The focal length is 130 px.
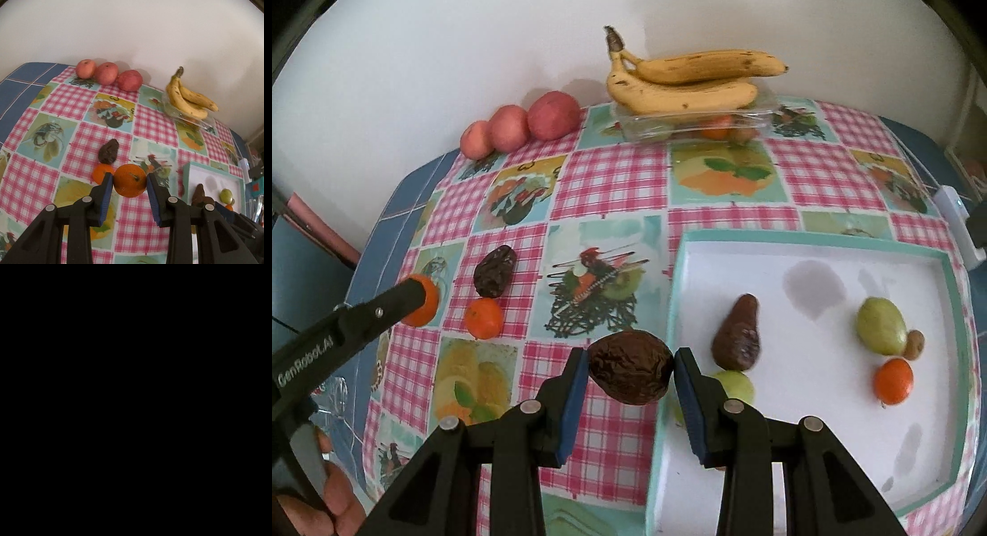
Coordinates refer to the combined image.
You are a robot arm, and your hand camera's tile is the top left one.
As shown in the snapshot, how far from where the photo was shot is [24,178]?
0.158m

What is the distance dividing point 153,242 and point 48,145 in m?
0.286

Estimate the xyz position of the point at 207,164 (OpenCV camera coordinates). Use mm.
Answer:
(222, 89, 309)

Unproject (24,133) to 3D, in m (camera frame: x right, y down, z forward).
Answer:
(-0.240, -0.002, 0.205)

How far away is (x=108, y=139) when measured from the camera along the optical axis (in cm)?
26.7

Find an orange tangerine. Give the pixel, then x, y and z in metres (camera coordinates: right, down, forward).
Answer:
[130,180], at (-0.001, 0.044, 0.109)

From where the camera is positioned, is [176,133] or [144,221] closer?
[144,221]

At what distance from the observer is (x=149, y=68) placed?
0.413 metres

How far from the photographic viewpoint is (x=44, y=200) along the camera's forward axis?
6.01 inches

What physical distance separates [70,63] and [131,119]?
0.359 metres

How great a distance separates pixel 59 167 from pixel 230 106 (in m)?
0.678

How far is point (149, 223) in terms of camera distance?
0.186m

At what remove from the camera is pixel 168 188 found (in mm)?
240

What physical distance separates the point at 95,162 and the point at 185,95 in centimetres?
31.1

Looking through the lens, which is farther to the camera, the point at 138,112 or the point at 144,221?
the point at 138,112

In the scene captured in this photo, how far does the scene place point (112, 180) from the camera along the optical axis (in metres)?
0.108

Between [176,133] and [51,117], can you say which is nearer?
[51,117]

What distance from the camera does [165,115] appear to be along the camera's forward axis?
383 millimetres
